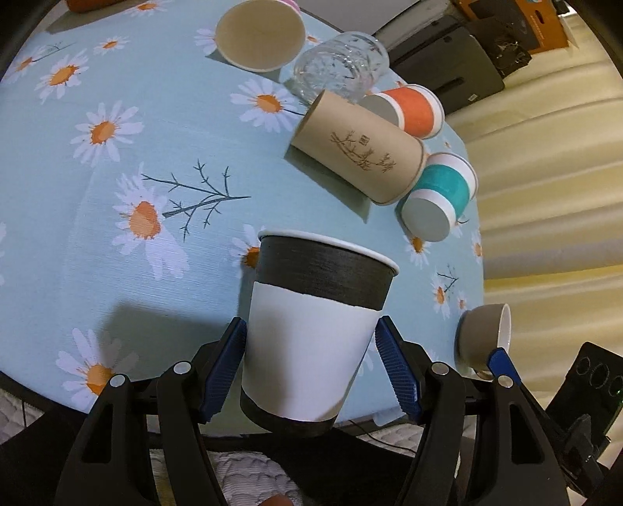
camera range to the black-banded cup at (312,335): 0.091 m
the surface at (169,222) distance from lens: 0.121 m
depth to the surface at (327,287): 0.091 m
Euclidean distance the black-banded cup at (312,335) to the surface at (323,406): 0.036 m
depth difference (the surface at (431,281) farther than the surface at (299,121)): 0.075 m
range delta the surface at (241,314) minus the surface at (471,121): -0.676 m
